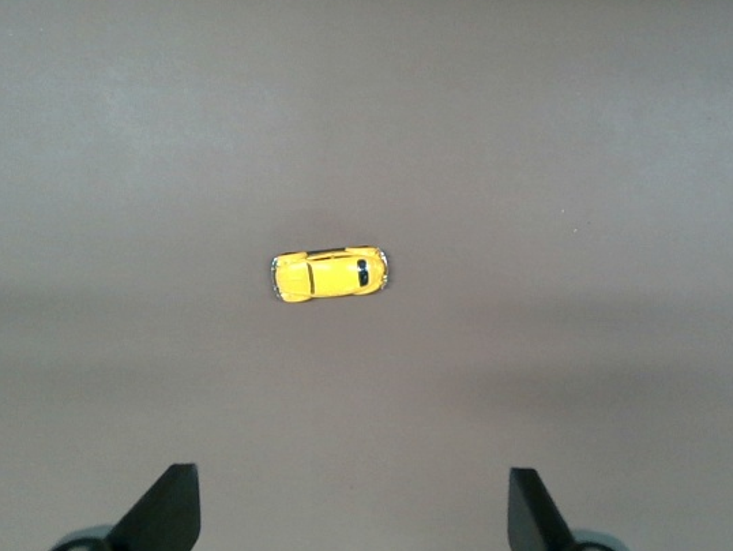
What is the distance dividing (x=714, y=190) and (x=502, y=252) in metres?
0.219

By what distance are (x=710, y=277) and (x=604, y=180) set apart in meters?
0.150

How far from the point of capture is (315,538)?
575 millimetres

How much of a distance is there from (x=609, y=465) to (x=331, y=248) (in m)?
0.376

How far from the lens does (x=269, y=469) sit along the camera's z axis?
0.565m

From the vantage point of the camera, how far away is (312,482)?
56.5cm

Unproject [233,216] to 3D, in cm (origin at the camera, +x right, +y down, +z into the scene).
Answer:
(-13.0, -5.8, 52.8)

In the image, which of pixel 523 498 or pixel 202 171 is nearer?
pixel 523 498

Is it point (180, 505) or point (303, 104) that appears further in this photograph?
point (303, 104)

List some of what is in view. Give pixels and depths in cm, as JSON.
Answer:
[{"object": "yellow beetle car", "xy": [330, 276], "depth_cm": 49.6}]

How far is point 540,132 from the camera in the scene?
503mm

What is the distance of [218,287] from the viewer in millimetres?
539

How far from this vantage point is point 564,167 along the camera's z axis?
0.507 meters

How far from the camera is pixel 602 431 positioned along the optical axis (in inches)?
21.37

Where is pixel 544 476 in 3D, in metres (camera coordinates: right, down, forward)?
(0.192, 0.217, 0.553)

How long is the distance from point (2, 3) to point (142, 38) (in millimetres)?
130

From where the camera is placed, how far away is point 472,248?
20.56 inches
